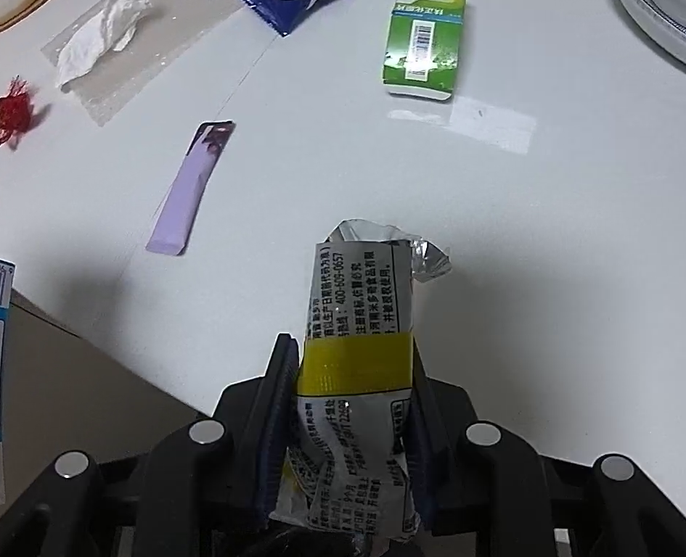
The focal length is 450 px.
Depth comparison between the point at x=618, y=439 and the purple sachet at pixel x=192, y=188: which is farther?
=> The purple sachet at pixel x=192, y=188.
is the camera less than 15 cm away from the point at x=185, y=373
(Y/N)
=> N.
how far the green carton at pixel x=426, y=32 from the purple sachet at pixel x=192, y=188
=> 18.3 cm.
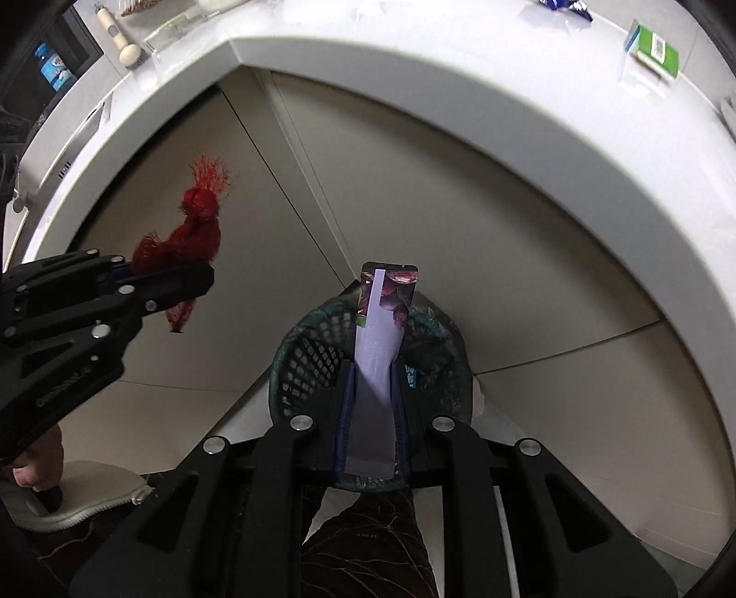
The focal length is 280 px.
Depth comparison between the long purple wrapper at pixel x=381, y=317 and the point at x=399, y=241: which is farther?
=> The point at x=399, y=241.
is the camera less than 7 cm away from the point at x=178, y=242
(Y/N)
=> N.
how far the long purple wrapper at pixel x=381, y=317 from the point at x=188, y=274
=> 9.4 cm.
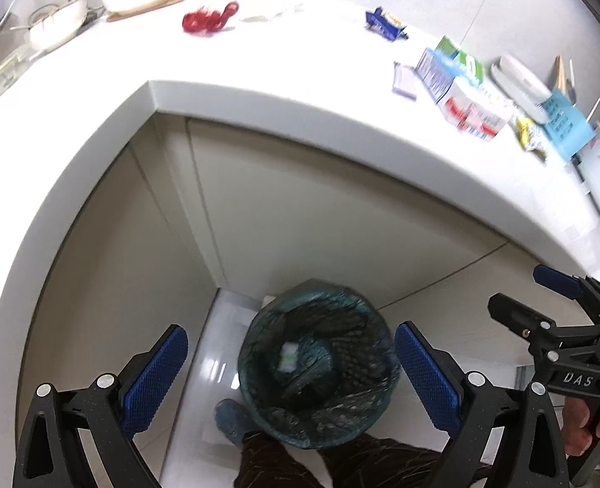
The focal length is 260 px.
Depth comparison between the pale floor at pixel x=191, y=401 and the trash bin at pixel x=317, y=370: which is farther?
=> The pale floor.
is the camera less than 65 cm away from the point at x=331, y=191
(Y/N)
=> Y.
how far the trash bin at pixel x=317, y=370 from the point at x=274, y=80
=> 58.3 cm.
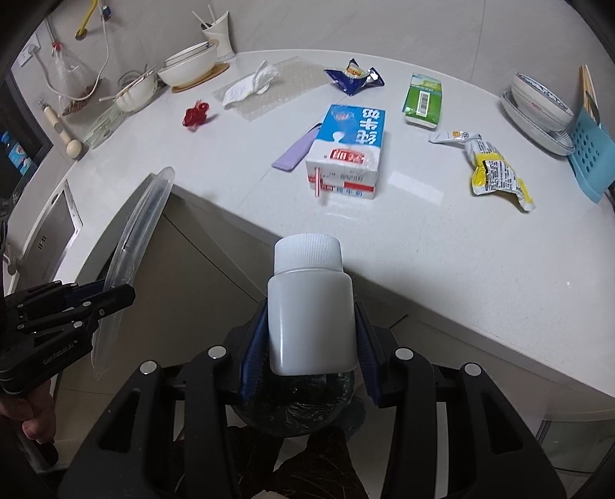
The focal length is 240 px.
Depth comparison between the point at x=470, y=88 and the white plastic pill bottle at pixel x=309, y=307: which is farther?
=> The point at x=470, y=88.
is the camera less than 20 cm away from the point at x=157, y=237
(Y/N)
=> N.
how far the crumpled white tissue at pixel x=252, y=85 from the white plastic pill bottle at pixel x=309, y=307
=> 40.6 cm.
